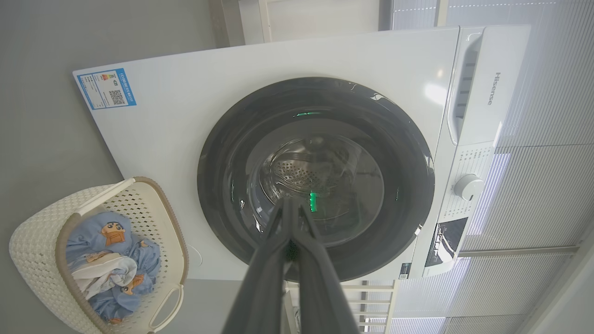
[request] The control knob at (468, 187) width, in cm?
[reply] Something like 5.2cm.
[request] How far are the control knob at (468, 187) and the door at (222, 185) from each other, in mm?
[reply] Just about 510mm.
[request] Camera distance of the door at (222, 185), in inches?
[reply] It's 18.9in away.
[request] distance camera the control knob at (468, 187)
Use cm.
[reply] Estimated at 47.0cm.
